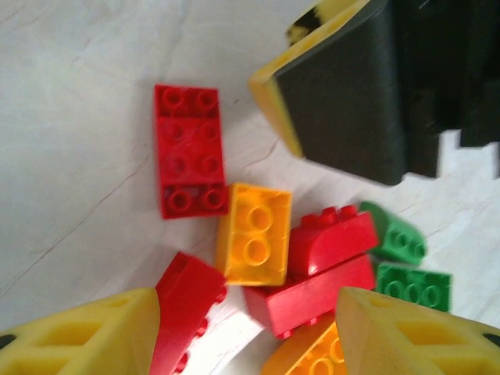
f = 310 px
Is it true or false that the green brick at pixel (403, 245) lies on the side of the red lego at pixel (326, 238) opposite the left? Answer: True
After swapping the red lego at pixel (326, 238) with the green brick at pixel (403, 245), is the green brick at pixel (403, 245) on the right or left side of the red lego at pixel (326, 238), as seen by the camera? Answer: Left
